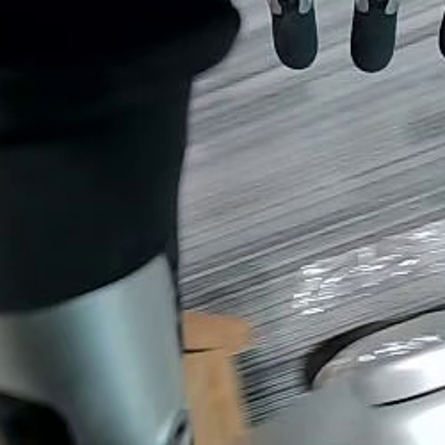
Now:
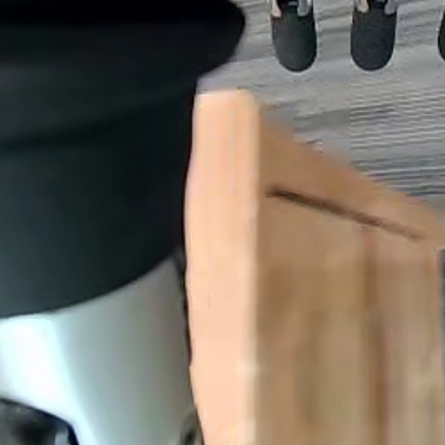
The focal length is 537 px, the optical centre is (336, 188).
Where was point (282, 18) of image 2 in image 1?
on the gripper
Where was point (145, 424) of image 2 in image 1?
on the gripper
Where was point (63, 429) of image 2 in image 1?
on the gripper
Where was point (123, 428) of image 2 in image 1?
on the gripper
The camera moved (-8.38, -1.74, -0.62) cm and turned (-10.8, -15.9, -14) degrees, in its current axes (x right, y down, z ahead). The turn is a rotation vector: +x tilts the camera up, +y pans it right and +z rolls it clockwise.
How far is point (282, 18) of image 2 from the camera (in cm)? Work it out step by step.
In image 1: it moves with the camera, so can't triangulate
Depth by eye: about 15.3 cm
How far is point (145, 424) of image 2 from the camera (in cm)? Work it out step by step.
In image 1: it moves with the camera, so can't triangulate
Depth by eye: about 7.2 cm
